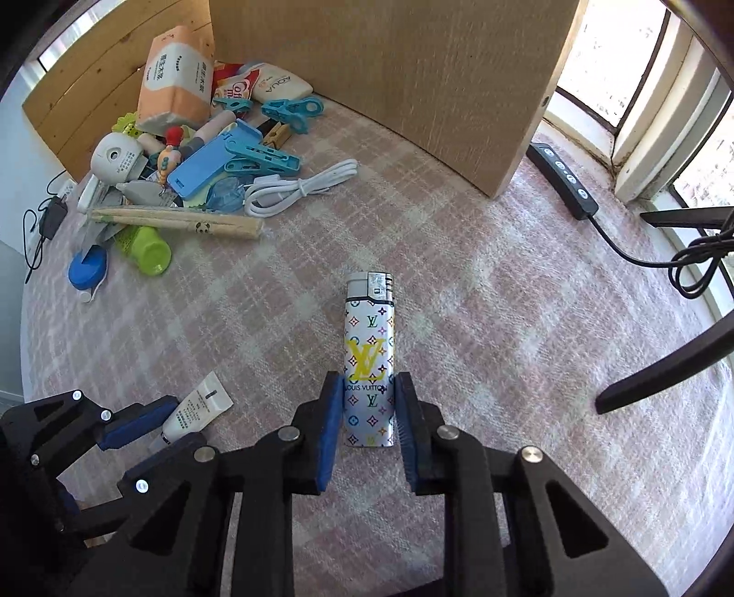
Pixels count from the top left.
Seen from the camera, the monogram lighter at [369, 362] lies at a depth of 12.1 cm.
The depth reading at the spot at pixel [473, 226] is 15.2 cm.
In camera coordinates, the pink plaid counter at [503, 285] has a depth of 14.1 cm.
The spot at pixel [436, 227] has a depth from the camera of 15.5 cm.
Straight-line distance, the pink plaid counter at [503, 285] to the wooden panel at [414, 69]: 14.4 cm.
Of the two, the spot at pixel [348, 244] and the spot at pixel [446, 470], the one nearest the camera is the spot at pixel [446, 470].
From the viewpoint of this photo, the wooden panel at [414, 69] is 12.8 cm away.
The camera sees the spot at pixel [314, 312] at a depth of 14.7 cm.
